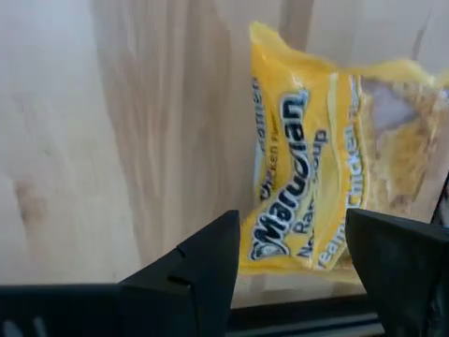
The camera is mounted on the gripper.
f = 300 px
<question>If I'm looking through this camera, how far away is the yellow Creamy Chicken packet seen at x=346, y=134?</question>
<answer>13.6 cm.</answer>
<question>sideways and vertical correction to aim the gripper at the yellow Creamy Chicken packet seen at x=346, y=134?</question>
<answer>2.7 cm to the right, 2.5 cm up.</answer>
